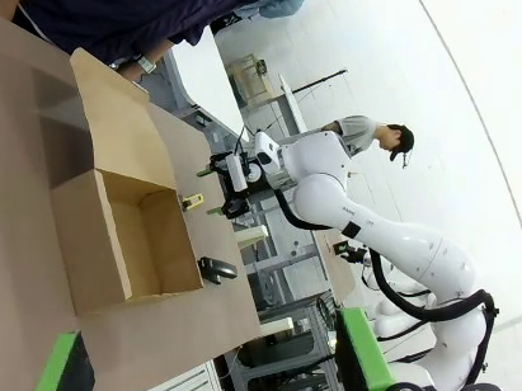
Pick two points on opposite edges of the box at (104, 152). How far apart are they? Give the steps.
True size ≈ 41.1 cm
Edges: (80, 50), (139, 300)
Apparent size = √((139 - 80)² + (300 - 50)²) = 257 px
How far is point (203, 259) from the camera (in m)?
0.970
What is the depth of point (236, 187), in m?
0.936
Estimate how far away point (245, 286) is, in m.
1.220
